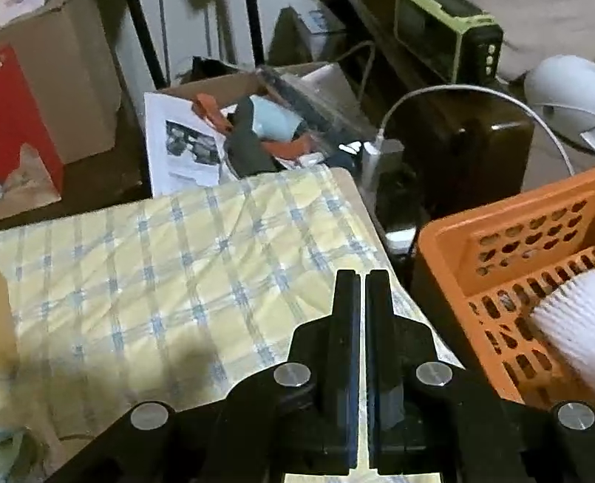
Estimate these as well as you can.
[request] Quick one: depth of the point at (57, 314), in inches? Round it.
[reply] about 12in
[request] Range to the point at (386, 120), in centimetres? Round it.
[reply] about 54cm
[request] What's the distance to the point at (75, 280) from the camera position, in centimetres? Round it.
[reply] about 31cm
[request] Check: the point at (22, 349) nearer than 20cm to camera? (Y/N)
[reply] N
